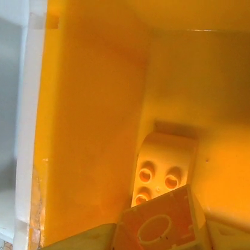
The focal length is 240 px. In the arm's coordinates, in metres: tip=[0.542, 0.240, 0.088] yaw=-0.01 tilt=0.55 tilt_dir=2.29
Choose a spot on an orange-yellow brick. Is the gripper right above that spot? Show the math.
Orange-yellow brick: pixel (156, 241)
Where the gripper would land: (157, 233)
Gap right in the image ≈ 0.007 m
Gap up in the image ≈ 0.006 m, ignoring height (the point only appears below the landing spot because of the viewpoint)
Image right, in the arm's axes = (cos(yaw), sin(yaw)) = (cos(-0.01), sin(-0.01)) = (1.000, -0.010)
Image up, in the arm's axes = (-sin(yaw), cos(yaw)) = (0.010, 1.000)
Move = gap right × image right + gap up × image up = 0.007 × (1.000, -0.010) + 0.006 × (0.010, 1.000) = (0.007, 0.006) m
Target = tip + move = (0.542, 0.240) + (0.007, 0.006) = (0.549, 0.246) m
Distance to move = √(0.007² + 0.006²) = 0.009 m
Lined up (within 0.02 m)? 0.009 < 0.02, so yes
